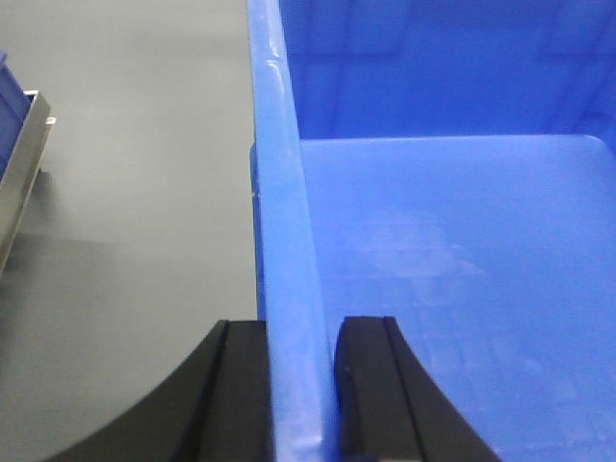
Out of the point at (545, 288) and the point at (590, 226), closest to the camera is the point at (545, 288).
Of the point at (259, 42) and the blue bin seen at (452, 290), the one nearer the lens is the point at (259, 42).
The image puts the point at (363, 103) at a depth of 35.0 cm.
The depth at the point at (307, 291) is 11.1 cm.
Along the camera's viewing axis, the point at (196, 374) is 8.9 cm out.
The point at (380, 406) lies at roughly 8.2 cm from the camera.
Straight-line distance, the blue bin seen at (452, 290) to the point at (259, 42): 20.1 cm.
